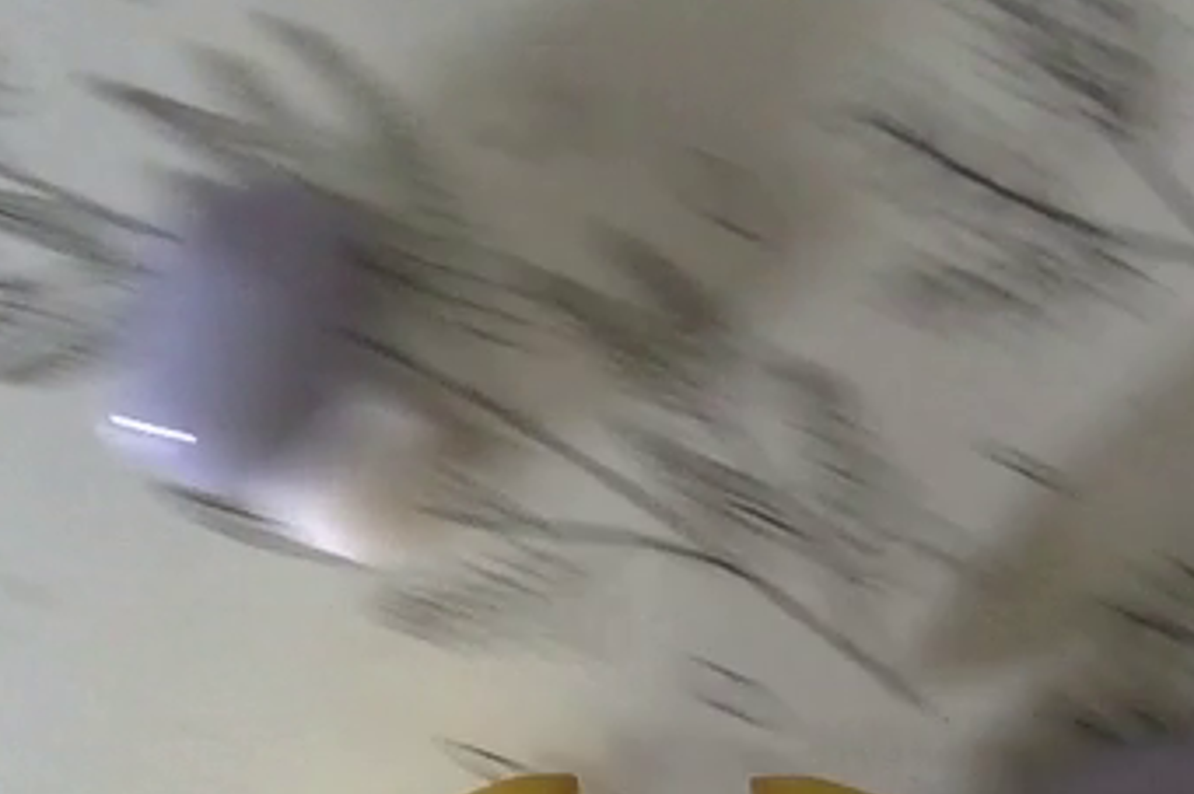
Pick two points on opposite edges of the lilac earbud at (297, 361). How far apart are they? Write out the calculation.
Physical size ~ 2.0 cm
Edge pixels: (142, 293), (421, 416)
Size in pixels = sqrt((421 - 142)**2 + (416 - 293)**2) = 305 px
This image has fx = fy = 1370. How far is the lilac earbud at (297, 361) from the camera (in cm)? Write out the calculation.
Depth = focal length * physical size / size in pixels = 1370 * 2.0 / 305 = 9.0 cm
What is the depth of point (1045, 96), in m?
0.098
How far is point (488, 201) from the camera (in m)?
0.099
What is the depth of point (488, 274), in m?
0.100
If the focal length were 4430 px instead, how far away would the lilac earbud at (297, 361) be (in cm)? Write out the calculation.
Depth = focal length * physical size / size in pixels = 4430 * 2.0 / 305 = 29.0 cm
